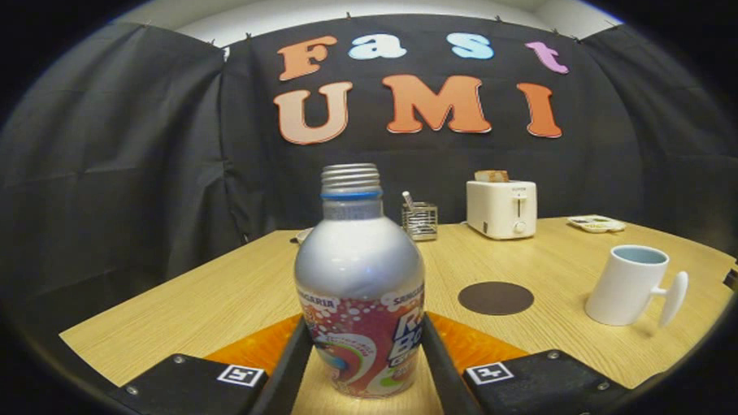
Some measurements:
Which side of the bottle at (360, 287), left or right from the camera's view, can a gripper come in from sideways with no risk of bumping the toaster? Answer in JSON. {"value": "left"}
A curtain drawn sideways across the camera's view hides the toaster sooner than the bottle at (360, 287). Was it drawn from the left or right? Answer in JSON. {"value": "right"}
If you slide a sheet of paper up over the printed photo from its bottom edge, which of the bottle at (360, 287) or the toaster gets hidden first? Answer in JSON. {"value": "the bottle"}
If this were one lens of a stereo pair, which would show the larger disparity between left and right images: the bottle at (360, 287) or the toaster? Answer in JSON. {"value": "the bottle"}
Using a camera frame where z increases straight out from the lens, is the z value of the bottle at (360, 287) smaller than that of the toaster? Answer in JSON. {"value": "yes"}
